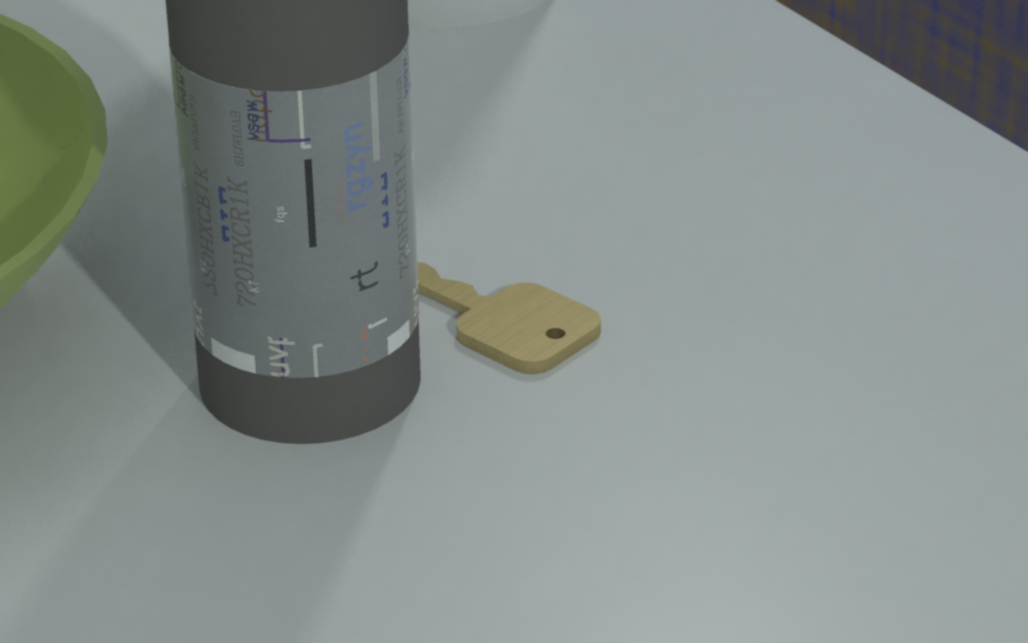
The estimated depth of the surface at (354,381) from the camera is 52 cm.
The z-distance from the camera to the surface at (215,153) is 49 cm.
Behind the surface at (299,30), at a greater camera distance, sits the key near (516,321), by 8 cm.
